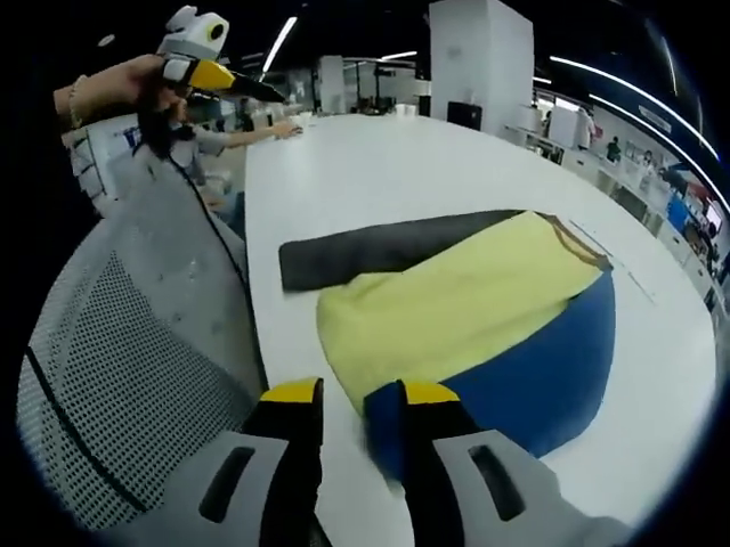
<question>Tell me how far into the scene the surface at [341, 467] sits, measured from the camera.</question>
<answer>0.123 meters.</answer>
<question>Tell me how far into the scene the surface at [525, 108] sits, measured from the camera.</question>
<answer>1.594 meters.</answer>
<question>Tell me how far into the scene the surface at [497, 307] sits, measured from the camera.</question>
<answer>0.206 meters.</answer>
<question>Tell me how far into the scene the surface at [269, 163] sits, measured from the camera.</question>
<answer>0.613 meters.</answer>
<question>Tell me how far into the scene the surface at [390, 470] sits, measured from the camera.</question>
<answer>0.118 meters.</answer>
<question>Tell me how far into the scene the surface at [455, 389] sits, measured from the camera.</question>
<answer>0.157 meters.</answer>
